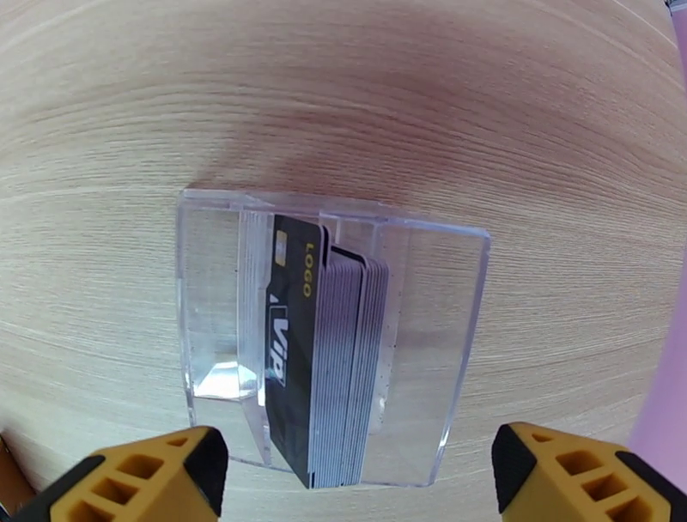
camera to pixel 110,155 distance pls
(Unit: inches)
~5.5 in.
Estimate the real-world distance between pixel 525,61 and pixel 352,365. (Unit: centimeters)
~17.3 cm.
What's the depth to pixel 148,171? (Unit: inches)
~5.7 in.
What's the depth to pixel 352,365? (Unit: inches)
~4.2 in.
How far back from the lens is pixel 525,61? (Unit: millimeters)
~152 mm.
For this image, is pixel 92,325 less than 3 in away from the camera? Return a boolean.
False
